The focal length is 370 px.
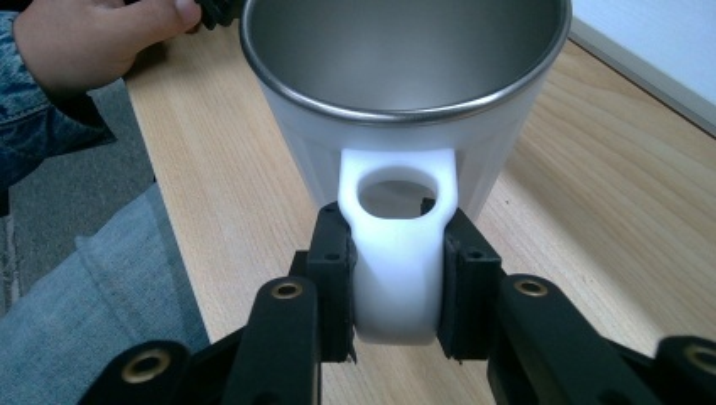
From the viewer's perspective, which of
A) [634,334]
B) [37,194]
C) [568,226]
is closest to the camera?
[634,334]

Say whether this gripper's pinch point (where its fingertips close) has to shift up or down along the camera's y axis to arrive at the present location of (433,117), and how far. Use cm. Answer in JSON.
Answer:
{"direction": "up", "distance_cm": 2.1}

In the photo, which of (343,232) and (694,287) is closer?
(343,232)

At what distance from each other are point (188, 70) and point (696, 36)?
30.0 cm

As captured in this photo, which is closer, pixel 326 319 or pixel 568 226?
pixel 326 319

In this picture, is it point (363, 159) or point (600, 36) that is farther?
point (600, 36)

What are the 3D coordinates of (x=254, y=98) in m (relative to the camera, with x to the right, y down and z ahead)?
(-0.064, -0.064, 0.226)

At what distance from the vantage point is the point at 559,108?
7.91 inches

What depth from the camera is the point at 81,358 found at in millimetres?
200

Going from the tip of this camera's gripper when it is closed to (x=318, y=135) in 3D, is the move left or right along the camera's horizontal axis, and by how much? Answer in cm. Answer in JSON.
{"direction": "left", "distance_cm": 1.7}

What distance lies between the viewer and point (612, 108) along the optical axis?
0.198 metres

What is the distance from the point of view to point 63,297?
0.217m

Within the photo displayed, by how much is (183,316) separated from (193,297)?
1.1cm

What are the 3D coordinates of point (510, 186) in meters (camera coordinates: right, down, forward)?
(0.076, -0.008, 0.181)

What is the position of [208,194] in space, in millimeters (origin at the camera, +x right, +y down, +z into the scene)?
(-79, -4, 194)

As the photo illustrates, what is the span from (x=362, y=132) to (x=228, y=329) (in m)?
0.126

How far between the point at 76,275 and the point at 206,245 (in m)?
0.110

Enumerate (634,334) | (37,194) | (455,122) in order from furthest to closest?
1. (37,194)
2. (634,334)
3. (455,122)

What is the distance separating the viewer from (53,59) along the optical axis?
21.8cm

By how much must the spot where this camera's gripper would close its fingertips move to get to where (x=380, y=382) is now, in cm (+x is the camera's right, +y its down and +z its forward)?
(0.0, 6.4, 3.1)

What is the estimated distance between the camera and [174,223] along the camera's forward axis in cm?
18.7

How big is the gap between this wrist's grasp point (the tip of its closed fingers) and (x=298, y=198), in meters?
0.085

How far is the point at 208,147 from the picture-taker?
0.210 m

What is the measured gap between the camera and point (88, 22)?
21.2 centimetres

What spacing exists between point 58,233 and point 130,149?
27.7 cm

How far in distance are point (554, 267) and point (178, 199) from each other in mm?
187

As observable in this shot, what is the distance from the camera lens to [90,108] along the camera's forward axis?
27.5 cm
